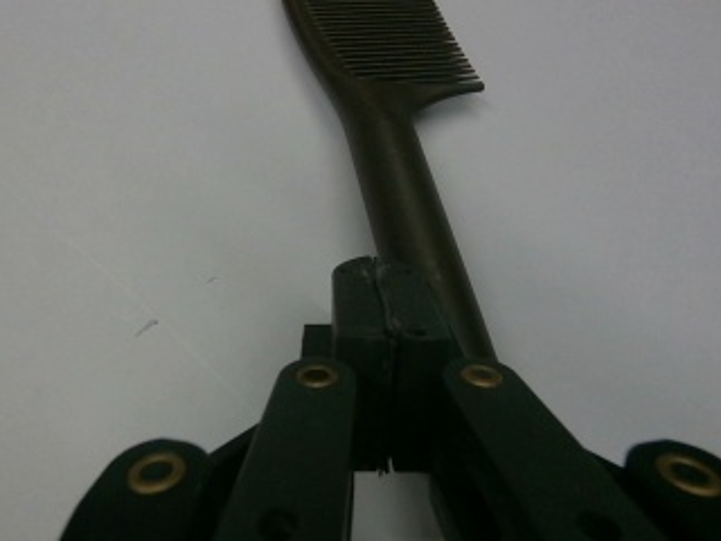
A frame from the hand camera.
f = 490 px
Can you tell how far the spot at (622, 348) is from the camera in m?

0.126

What's the z-distance of the comb at (395, 145) from the camera in m?

0.116

Need depth of the spot at (539, 327) from the camera. Give it in m.

0.127

Let me know the depth of the spot at (109, 91). Give it in m.

0.151

Can you measure the comb at (395, 145) to the spot at (183, 382) in m?

0.075

How far from the camera would you say the spot at (183, 382) is in m?

0.114

The spot at (116, 199) to the spot at (539, 327), how far in m?

0.120

